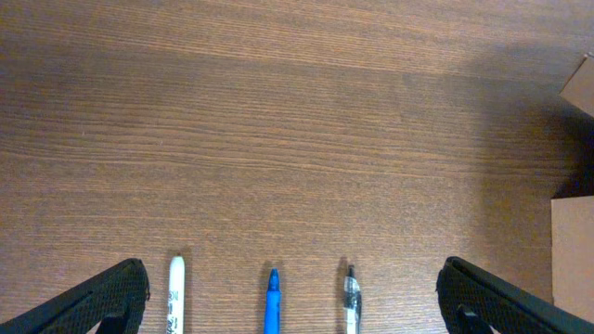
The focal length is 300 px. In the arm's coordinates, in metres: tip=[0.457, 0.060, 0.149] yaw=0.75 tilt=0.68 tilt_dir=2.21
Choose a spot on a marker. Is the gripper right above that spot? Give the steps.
Marker: pixel (178, 267)
Where the gripper would land: (279, 250)
Gap right in the picture ≈ -0.077 m
Gap up in the picture ≈ -0.014 m
Picture right, in the arm's axes = (cos(yaw), sin(yaw)) = (cos(0.75), sin(0.75)) = (0.732, 0.682)
Picture up, in the arm's axes = (-sin(yaw), cos(yaw)) = (-0.682, 0.732)
Move = gap right × picture right + gap up × picture up = -0.077 × (0.732, 0.682) + (-0.014) × (-0.682, 0.732) = (-0.047, -0.063) m
Target = tip + move = (0.457, 0.060) + (-0.047, -0.063) = (0.410, -0.003) m
Distance to move = √((-0.047)² + (-0.063)²) = 0.079 m
Lined up (within 0.02 m)? 0.079 ≥ 0.02, so no
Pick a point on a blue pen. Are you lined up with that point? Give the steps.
Blue pen: pixel (273, 293)
Where the gripper would land: (279, 250)
Gap right in the picture ≈ -0.005 m
Gap up in the picture ≈ -0.033 m
Picture right, in the arm's axes = (cos(yaw), sin(yaw)) = (cos(0.75), sin(0.75)) = (0.732, 0.682)
Picture up, in the arm's axes = (-sin(yaw), cos(yaw)) = (-0.682, 0.732)
Move = gap right × picture right + gap up × picture up = -0.005 × (0.732, 0.682) + (-0.033) × (-0.682, 0.732) = (0.019, -0.028) m
Target = tip + move = (0.457, 0.060) + (0.019, -0.028) = (0.476, 0.032) m
Distance to move = √(0.019² + (-0.028)²) = 0.034 m
Lined up (within 0.02 m)? 0.034 ≥ 0.02, so no
